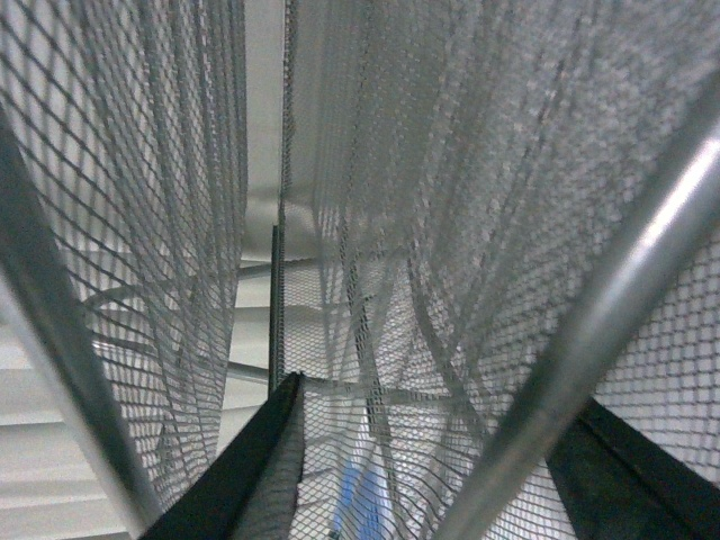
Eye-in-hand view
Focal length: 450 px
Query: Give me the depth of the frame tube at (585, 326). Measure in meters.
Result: 0.087 meters
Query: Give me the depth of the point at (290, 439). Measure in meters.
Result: 0.085 meters
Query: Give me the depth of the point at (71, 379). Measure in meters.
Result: 0.082 meters
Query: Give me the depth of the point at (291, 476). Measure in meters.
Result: 0.088 meters
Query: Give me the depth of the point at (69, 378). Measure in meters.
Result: 0.082 meters
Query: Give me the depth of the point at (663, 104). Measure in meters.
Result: 0.112 meters
